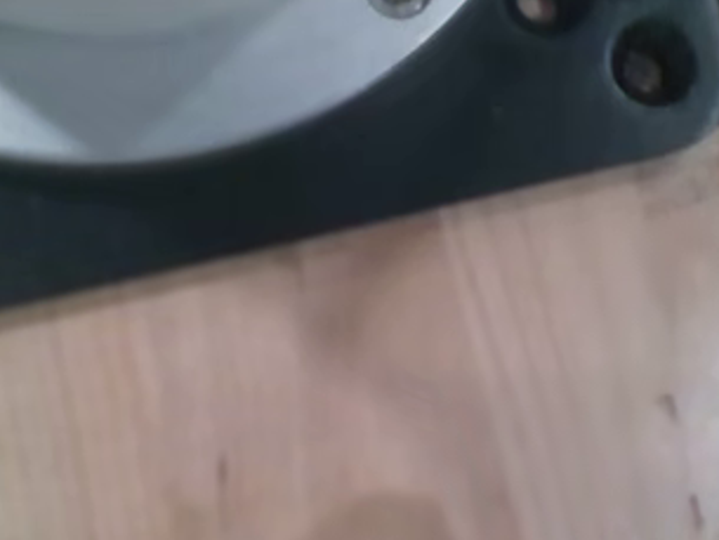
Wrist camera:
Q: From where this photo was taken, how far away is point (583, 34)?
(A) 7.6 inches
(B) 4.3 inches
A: (A)
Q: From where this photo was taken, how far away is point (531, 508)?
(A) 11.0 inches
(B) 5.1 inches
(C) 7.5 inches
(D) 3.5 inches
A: (C)
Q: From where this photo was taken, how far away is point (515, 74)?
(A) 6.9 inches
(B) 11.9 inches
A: (A)
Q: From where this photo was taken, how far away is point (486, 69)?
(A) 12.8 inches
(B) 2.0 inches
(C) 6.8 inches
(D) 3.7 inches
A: (C)
